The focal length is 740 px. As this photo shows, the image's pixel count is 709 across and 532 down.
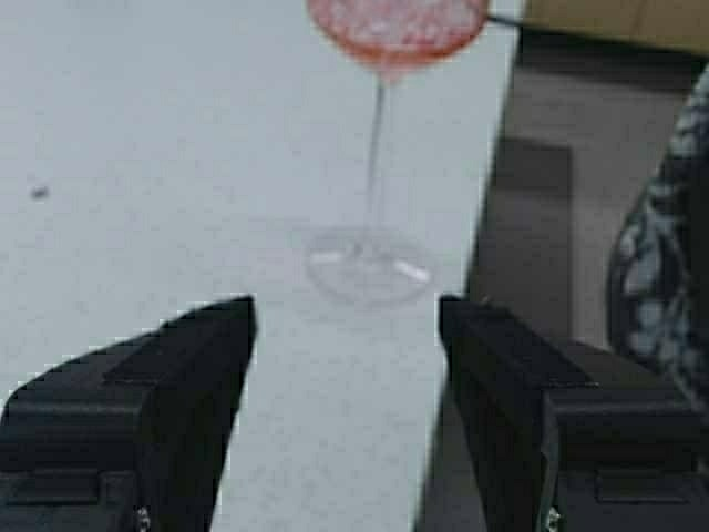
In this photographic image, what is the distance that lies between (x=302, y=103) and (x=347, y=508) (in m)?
0.360

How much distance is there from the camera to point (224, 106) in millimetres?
547

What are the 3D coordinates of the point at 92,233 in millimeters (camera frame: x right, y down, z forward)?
(-147, -30, 409)

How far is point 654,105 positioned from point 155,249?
2.590 metres

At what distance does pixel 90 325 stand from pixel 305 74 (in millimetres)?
330

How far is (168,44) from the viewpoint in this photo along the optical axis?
0.639 meters

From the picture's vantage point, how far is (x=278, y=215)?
434mm

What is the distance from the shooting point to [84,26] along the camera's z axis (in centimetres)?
66.3

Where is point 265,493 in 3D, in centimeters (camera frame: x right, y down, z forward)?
(-3.5, 7.9, 28.2)

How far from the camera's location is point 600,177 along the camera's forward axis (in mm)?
2199

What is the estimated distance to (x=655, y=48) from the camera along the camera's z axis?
3.065 metres

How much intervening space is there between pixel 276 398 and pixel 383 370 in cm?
5.1

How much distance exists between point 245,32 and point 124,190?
0.288m

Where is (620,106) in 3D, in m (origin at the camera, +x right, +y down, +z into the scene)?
(0.932, -0.639, 2.607)

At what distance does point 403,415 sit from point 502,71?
0.419 m

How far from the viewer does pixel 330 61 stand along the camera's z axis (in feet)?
2.062

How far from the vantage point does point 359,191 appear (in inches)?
18.16

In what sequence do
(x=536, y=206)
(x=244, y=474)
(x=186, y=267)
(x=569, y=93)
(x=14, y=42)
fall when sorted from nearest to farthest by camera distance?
1. (x=244, y=474)
2. (x=186, y=267)
3. (x=14, y=42)
4. (x=536, y=206)
5. (x=569, y=93)

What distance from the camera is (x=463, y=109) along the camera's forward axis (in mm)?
571

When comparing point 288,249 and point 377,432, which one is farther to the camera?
point 288,249

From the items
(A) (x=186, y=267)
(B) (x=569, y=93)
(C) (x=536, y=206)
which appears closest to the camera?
(A) (x=186, y=267)

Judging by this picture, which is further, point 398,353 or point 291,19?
point 291,19
